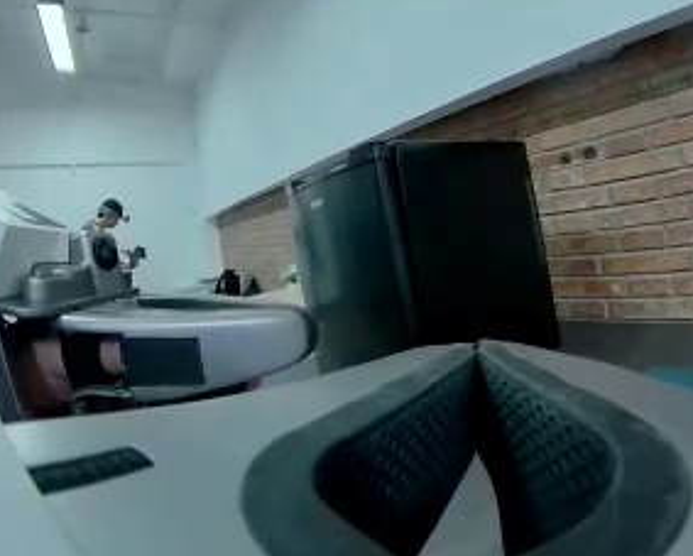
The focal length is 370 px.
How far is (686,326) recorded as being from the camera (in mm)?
607

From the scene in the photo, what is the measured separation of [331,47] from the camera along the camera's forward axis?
4.752 feet

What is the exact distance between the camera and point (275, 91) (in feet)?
6.801

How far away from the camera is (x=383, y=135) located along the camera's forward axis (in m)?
1.261

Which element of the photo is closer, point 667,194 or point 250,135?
point 667,194

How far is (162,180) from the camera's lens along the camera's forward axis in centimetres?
425.9

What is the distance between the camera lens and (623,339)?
27.06 inches

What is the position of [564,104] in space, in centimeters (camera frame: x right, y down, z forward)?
(53.5, -42.4, 74.3)

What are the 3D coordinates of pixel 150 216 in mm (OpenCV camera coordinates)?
(-2230, -574, 4267)

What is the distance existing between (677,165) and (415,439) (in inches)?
33.44

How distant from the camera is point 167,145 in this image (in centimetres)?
421.5

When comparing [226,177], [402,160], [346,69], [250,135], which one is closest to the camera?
[402,160]

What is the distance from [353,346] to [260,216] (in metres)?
2.587

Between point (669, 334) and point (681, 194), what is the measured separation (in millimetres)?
314

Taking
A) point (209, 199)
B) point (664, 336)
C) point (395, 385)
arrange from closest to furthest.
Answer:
point (395, 385), point (664, 336), point (209, 199)

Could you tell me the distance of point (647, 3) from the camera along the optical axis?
0.401 m

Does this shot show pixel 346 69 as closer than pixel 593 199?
No

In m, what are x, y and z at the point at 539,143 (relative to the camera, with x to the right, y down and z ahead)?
(0.502, -0.344, 0.840)

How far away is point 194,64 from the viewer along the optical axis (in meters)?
3.885

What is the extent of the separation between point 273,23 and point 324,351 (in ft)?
6.869

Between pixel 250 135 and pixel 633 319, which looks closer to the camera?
pixel 633 319

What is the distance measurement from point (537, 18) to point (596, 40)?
0.171 m

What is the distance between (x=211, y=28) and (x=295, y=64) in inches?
81.42
